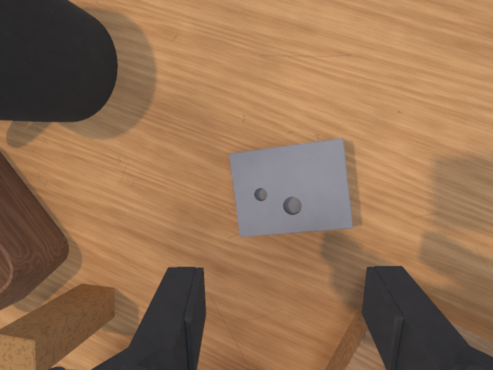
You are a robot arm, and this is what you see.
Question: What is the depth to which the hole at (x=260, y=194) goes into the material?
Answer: ~6 mm

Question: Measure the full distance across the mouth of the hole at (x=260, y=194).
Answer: ~8 mm

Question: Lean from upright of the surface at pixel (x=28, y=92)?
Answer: ~1°

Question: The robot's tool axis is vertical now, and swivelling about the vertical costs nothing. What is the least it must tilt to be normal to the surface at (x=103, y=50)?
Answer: ~87°

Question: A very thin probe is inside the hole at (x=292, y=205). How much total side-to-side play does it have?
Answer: ~11 mm

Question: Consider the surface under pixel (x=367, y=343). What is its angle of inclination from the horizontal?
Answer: ~0°

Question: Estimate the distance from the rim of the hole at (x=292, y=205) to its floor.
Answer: ~7 mm

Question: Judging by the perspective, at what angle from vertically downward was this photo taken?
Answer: ~14°

